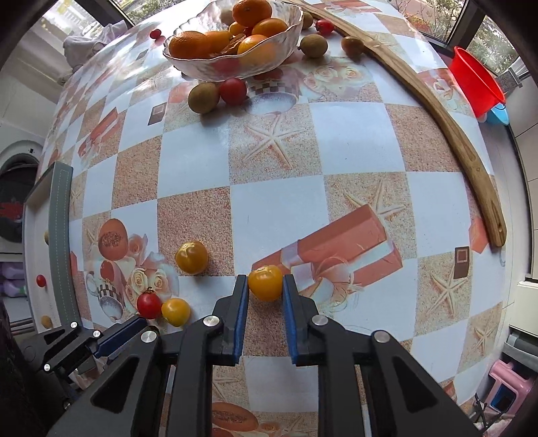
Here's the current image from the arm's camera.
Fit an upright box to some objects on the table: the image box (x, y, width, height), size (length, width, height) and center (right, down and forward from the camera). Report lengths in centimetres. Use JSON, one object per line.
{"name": "brown kiwi fruit", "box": [188, 82, 32, 32], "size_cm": [2.7, 2.1, 2.5], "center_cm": [-5.2, -9.9, 14.8]}

